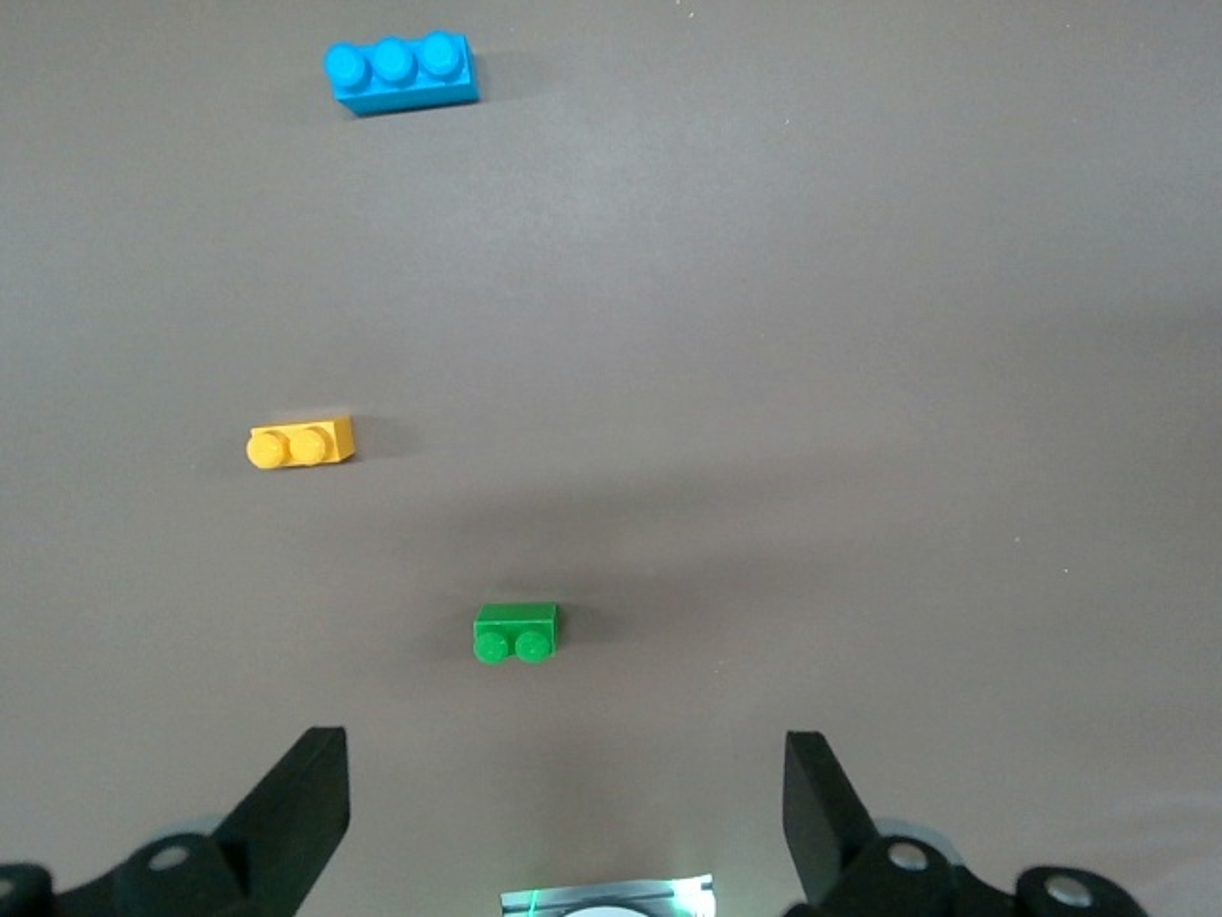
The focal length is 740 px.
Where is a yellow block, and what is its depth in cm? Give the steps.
Position in the image: (308, 444)
Endpoints: (247, 452), (353, 438)
Apparent span = sqrt((353 - 247)^2 + (452 - 438)^2) = 107 px
Real span: about 7.5 cm
Distance from the camera = focal length * real span / apparent span = 740 * 7.5 / 107 = 51.9 cm
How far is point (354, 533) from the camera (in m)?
0.60
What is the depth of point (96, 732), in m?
0.63
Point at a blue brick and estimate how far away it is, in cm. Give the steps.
Position in the image: (396, 75)
Endpoints: (330, 82), (474, 63)
Apparent span = sqrt((474 - 330)^2 + (82 - 63)^2) = 145 px
Real span: about 9.6 cm
Distance from the camera = focal length * real span / apparent span = 740 * 9.6 / 145 = 49.0 cm
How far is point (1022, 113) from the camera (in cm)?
54.6
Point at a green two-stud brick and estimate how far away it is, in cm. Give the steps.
Position in the image: (524, 631)
Endpoints: (474, 634), (556, 634)
Apparent span = 556 - 474 = 82 px
Real span: about 6.3 cm
Distance from the camera = focal length * real span / apparent span = 740 * 6.3 / 82 = 56.9 cm
